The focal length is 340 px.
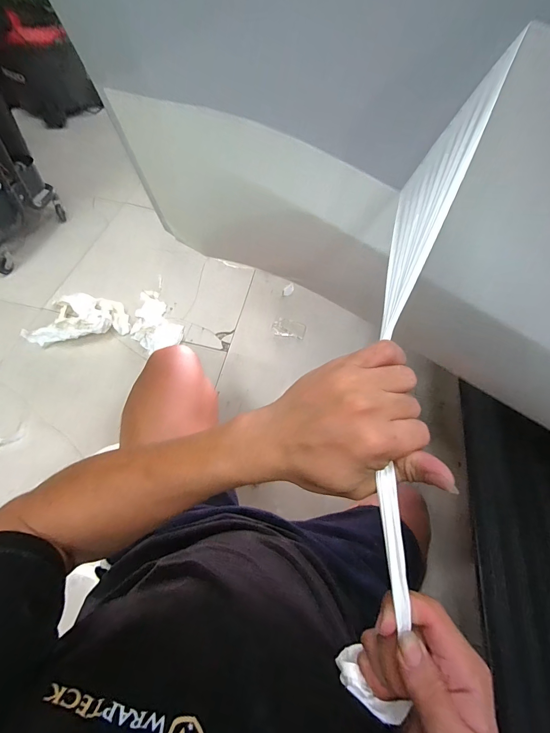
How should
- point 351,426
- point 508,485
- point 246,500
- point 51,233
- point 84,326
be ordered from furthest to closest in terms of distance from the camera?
point 51,233 → point 84,326 → point 246,500 → point 508,485 → point 351,426

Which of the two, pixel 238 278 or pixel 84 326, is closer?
pixel 84 326

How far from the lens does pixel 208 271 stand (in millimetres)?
1270

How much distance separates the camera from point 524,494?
20.37 inches

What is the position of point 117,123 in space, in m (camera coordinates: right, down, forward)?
(-0.189, -0.292, 0.407)

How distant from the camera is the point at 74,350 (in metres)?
1.007

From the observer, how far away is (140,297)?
1.142m

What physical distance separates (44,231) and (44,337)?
20.46 inches

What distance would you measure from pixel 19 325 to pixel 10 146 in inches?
21.96

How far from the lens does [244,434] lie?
0.840 feet

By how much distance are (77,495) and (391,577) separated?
24.2 cm

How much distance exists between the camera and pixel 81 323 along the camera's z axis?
3.308ft

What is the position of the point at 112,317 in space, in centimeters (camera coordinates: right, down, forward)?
(-50.2, -15.2, 105.0)

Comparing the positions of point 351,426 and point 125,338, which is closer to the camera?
point 351,426

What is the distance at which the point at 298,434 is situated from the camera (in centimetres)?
22.7

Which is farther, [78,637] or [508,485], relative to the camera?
[508,485]

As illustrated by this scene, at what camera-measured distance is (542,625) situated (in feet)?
1.421

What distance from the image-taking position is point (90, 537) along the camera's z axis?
27.1 cm

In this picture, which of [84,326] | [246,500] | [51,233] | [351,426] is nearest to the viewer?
[351,426]

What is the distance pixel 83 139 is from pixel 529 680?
7.169 ft

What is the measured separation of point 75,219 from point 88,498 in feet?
4.648

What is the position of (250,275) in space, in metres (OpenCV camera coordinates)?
(-0.092, -0.338, 1.269)

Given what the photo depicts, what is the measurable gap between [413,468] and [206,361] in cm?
88.6
